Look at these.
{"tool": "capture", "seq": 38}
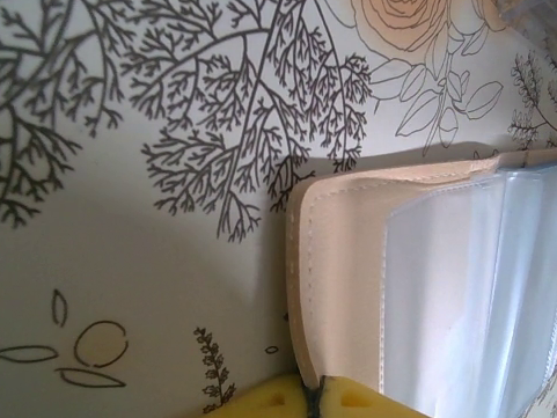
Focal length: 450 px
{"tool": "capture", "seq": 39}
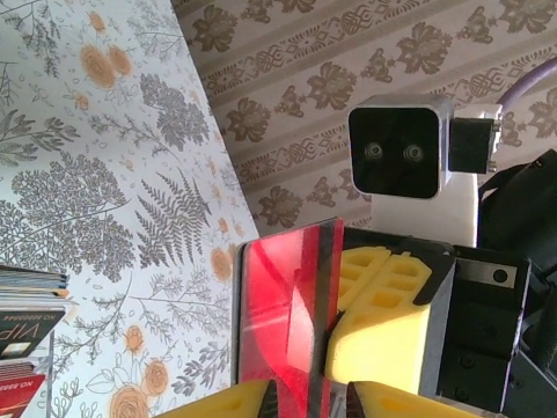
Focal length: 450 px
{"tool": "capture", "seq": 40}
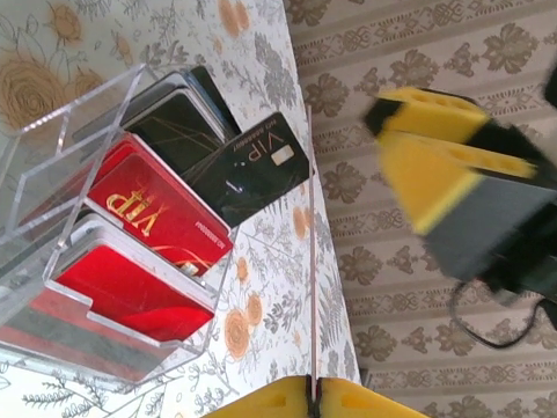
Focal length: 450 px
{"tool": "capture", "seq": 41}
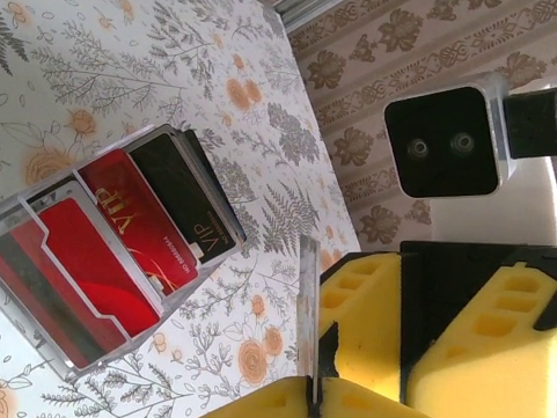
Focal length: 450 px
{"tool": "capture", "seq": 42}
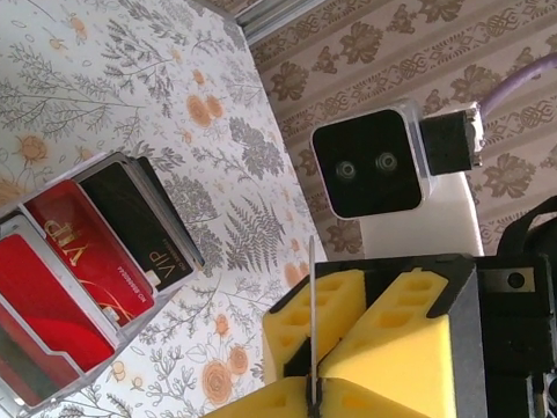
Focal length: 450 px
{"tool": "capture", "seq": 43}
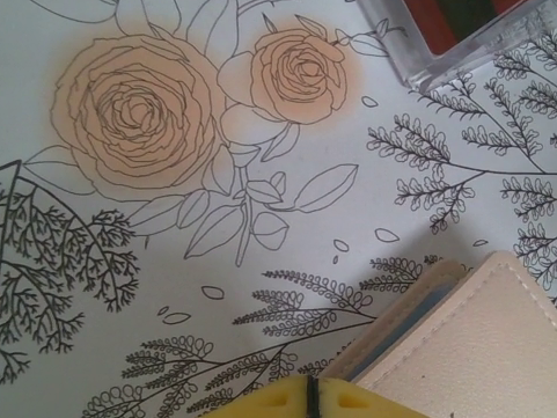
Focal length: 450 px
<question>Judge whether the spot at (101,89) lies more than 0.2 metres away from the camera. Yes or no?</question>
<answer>no</answer>
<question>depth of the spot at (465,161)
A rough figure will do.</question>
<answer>0.13 metres</answer>
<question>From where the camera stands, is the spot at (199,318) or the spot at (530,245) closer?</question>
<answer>the spot at (199,318)</answer>
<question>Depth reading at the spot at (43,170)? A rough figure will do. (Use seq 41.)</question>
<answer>0.30 metres</answer>
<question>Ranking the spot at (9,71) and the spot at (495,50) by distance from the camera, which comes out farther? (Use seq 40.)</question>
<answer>the spot at (495,50)</answer>
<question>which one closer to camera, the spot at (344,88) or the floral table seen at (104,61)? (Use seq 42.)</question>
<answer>the floral table seen at (104,61)</answer>
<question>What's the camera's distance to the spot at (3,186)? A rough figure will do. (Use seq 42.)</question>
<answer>0.30 metres</answer>
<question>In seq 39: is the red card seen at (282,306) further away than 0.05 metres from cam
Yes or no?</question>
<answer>yes</answer>
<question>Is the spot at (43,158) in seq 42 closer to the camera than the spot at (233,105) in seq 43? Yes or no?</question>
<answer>no</answer>
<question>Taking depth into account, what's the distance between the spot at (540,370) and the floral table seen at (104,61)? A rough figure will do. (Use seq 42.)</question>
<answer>0.42 metres</answer>
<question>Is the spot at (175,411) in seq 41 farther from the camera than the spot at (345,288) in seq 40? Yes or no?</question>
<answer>no</answer>
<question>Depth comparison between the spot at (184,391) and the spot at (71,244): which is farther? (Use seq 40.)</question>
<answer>the spot at (184,391)</answer>
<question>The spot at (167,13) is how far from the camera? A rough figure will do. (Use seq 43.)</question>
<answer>0.12 metres</answer>
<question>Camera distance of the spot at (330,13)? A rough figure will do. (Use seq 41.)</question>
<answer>0.78 metres</answer>
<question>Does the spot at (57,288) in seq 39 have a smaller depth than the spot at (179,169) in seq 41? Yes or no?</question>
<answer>yes</answer>
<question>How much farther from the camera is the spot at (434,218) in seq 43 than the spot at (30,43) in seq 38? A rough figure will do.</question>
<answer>0.07 metres</answer>
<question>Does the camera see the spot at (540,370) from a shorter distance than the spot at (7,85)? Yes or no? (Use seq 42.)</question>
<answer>yes</answer>
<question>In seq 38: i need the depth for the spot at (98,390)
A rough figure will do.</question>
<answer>0.07 metres</answer>
